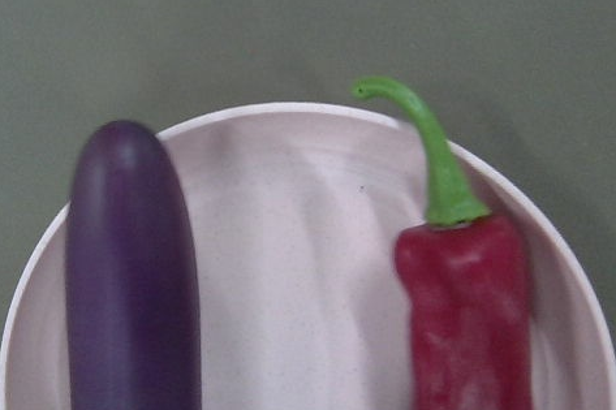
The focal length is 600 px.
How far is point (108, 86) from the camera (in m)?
0.226
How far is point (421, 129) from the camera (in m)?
0.188
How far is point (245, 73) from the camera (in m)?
0.220
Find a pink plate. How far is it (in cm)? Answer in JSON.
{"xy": [300, 293], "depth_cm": 21.7}
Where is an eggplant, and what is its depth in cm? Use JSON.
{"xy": [133, 306], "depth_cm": 17.7}
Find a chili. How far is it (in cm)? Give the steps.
Location: (462, 345)
Endpoints: (404, 286), (530, 272)
Size in pixels = sqrt((530 - 404)^2 + (286 - 272)^2) = 127 px
Real size: about 4.0 cm
Distance from the camera = focal length * real size / size in pixels = 600 * 4.0 / 127 = 18.9 cm
